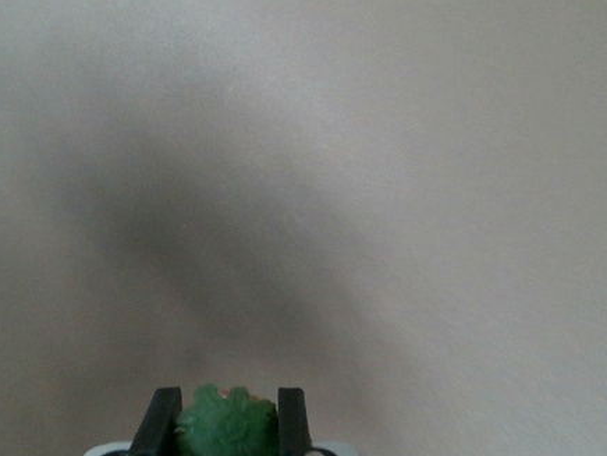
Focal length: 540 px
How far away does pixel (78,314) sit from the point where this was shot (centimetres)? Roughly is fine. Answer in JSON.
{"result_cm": 25}

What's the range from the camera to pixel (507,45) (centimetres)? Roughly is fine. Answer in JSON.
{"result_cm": 24}

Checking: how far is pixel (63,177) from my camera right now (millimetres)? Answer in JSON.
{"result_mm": 264}

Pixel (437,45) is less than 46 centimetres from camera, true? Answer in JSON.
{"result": true}

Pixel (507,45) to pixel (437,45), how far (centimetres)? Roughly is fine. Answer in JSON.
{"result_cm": 3}

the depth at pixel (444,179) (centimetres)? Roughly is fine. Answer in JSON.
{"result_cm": 23}

